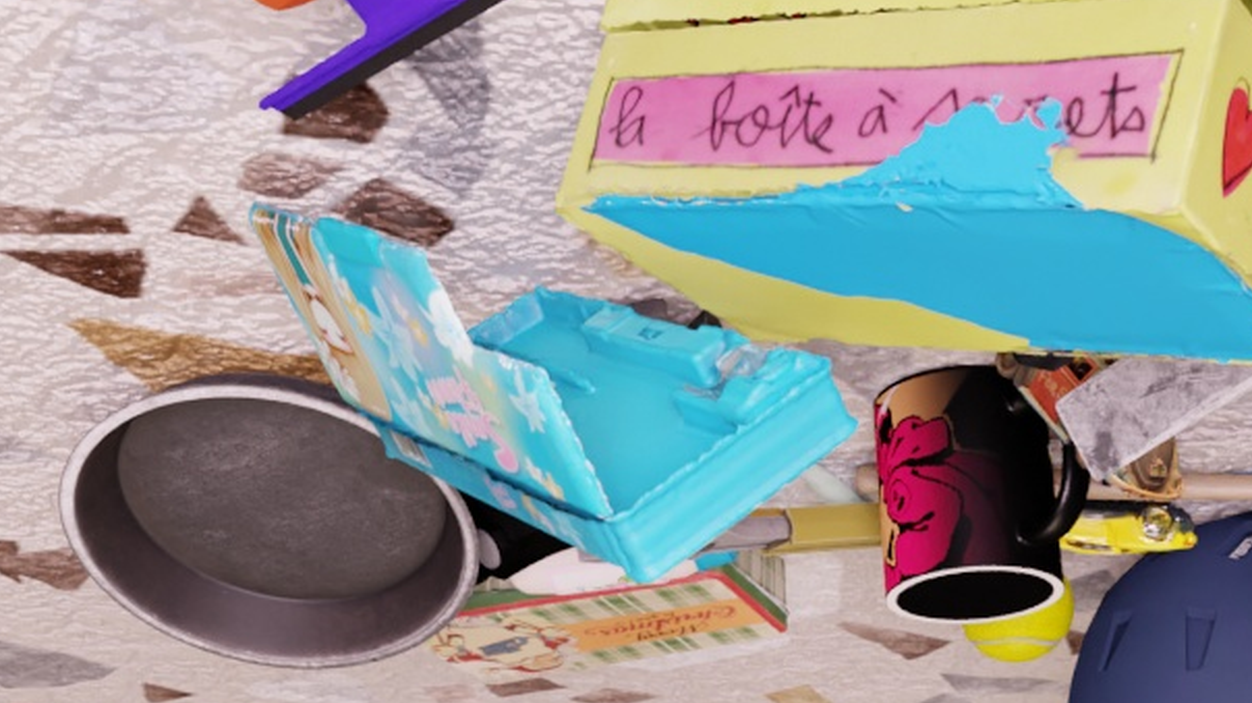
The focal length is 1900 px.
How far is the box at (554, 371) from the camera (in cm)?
65.6
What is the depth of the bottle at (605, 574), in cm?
98.0
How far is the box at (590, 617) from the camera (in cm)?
108.0
